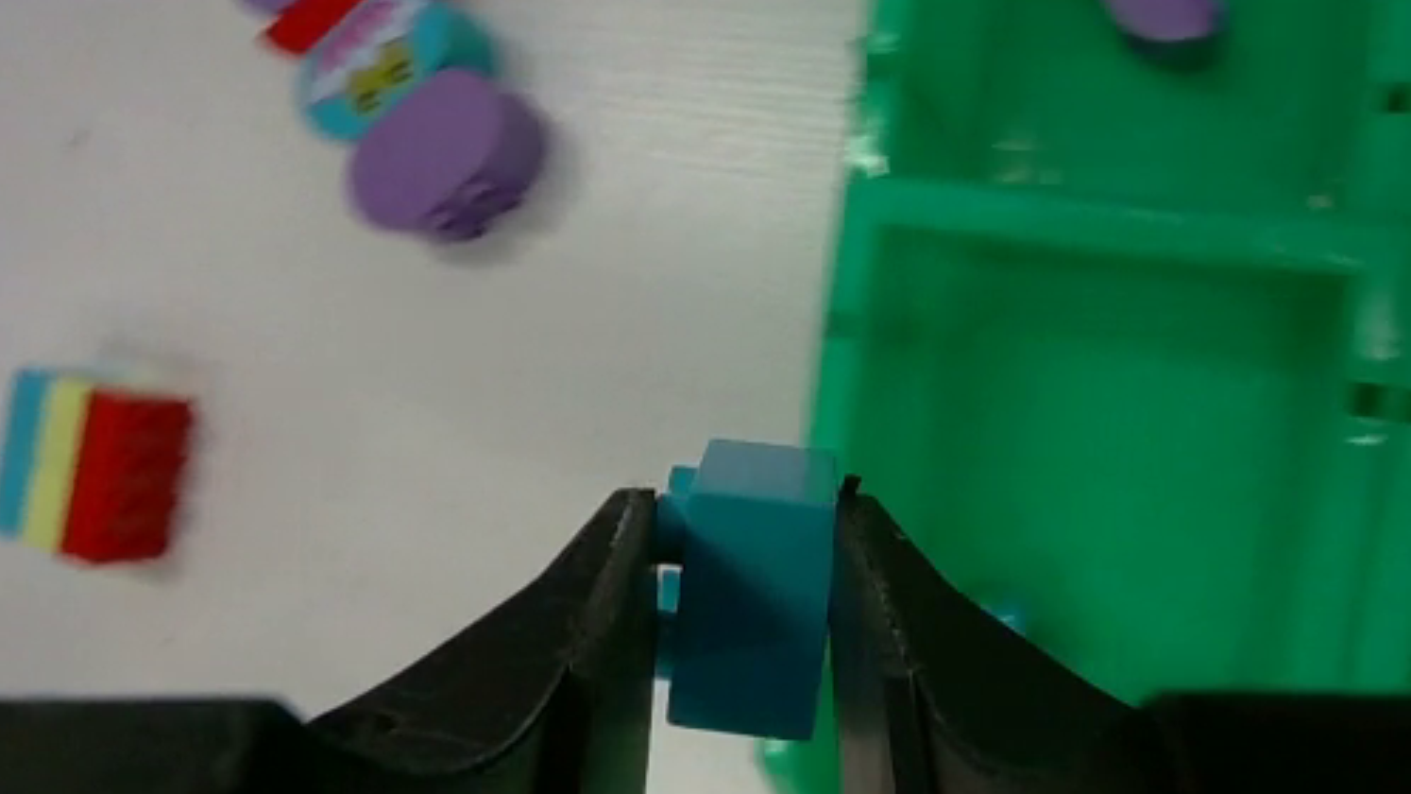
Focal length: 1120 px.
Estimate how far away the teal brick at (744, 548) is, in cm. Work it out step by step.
Actual span ≈ 3.7 cm
Edge pixels: (732, 732), (751, 443)
Apparent span = √((751 - 732)² + (732 - 443)²) = 290 px
Distance = focal length · actual span / apparent span = 1120 · 3.7 / 290 = 14.3 cm
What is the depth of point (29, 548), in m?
0.451
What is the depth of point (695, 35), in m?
0.366
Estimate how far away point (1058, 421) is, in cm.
31.7
